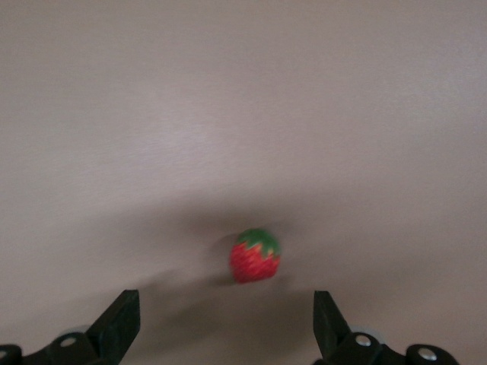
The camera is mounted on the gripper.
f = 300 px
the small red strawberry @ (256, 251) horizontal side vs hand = Right
